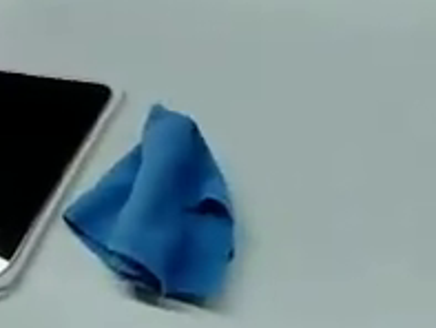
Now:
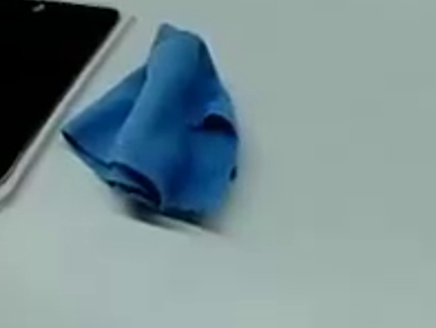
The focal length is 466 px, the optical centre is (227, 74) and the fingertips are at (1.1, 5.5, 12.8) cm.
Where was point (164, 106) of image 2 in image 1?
[160, 192]
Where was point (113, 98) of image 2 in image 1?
[111, 182]
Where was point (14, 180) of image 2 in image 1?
[20, 264]
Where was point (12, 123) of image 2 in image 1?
[15, 201]
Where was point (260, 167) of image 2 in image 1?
[256, 247]
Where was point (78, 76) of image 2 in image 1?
[76, 155]
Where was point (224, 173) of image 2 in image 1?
[222, 255]
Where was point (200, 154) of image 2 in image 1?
[197, 235]
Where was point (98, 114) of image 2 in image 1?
[97, 199]
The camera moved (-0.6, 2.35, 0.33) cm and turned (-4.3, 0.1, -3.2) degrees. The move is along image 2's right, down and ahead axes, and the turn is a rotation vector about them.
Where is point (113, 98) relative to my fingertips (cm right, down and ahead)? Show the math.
Match in image 1: (111, 182)
Lens distortion: too large to triangulate
Estimated depth ≈ 24.9 cm
Right of the camera = (x − centre x) × depth / focal length = (113 − 227) × 24.9 / 466 = -6.1 cm
Down from the camera = (y − centre y) × depth / focal length = (98 − 74) × 24.9 / 466 = 1.3 cm
Offset = (right, down, depth) − fingertips = (-6.1, 1.3, 24.9) − (1.1, 5.5, 12.8) = (-7.2, -4.2, 12.1) cm
Between the fingers? no
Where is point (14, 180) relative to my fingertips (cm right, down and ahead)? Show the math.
Match in image 1: (20, 264)
Lens distortion: too large to triangulate
Estimated depth ≈ 22.1 cm
Right of the camera ≈ -11.2 cm
Down from the camera ≈ 5.5 cm
Offset = (right, down, depth) − fingertips = (-11.2, 5.5, 22.1) − (1.1, 5.5, 12.8) = (-12.3, 0.0, 9.3) cm
Between the fingers? no
